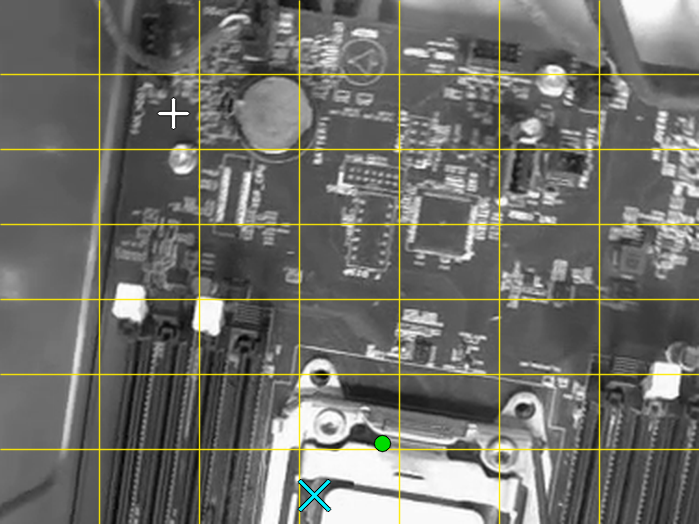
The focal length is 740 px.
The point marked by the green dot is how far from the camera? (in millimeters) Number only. 195
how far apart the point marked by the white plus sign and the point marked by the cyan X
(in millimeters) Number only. 113
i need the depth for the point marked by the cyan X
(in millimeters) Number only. 197
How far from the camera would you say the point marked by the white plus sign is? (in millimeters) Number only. 209
